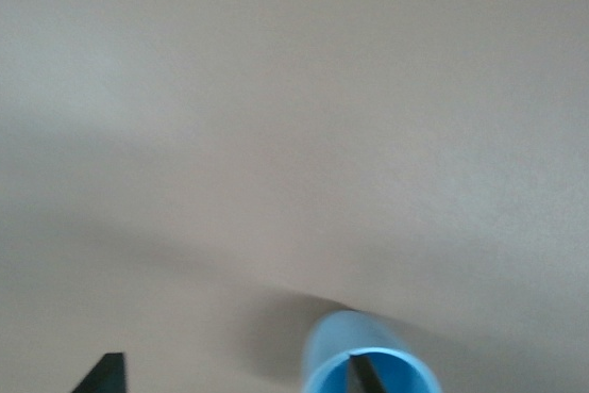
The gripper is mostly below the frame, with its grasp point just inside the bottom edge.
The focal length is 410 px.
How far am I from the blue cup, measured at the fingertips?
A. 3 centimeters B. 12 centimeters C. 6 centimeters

B.

